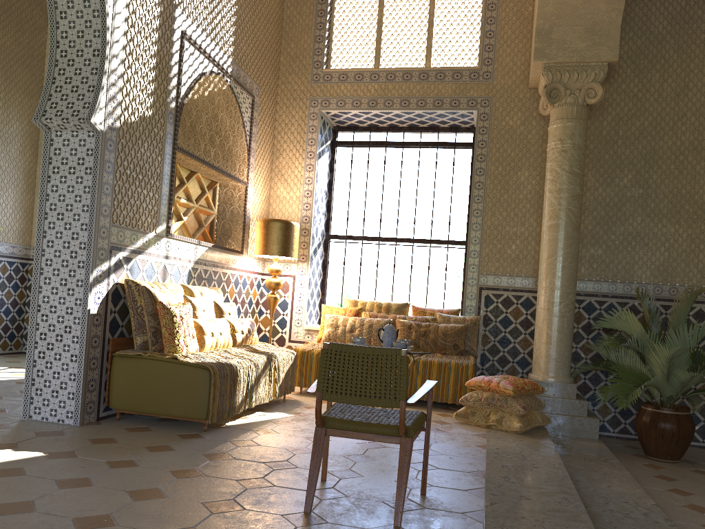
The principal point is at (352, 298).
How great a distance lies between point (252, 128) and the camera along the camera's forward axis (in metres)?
10.2

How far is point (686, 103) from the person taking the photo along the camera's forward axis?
9.76m

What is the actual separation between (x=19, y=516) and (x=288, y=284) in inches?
297

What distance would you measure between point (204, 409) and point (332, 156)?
6.94m

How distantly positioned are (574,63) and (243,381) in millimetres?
6751

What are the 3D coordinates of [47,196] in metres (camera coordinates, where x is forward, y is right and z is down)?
(6.54, -3.27, -1.09)

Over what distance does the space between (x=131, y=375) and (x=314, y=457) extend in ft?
10.2

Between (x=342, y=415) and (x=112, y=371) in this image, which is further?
(x=112, y=371)

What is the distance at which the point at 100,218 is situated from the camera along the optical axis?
653cm

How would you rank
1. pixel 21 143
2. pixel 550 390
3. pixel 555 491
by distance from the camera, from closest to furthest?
pixel 555 491
pixel 550 390
pixel 21 143

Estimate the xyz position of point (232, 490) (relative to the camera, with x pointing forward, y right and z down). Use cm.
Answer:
(467, -92, 147)

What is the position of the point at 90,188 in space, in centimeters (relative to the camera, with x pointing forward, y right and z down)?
(639, -275, -116)

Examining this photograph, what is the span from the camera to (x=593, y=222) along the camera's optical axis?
10.0m

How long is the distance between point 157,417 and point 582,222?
7262 millimetres

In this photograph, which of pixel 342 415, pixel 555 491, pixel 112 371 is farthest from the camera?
pixel 112 371

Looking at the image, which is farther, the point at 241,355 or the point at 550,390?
the point at 550,390

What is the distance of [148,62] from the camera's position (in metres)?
7.20

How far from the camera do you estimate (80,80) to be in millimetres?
6432

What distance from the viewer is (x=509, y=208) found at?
1034cm

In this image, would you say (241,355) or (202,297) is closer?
(241,355)

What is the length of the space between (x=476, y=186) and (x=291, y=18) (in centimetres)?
468

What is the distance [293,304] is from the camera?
11.1 meters

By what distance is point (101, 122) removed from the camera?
6.43 meters
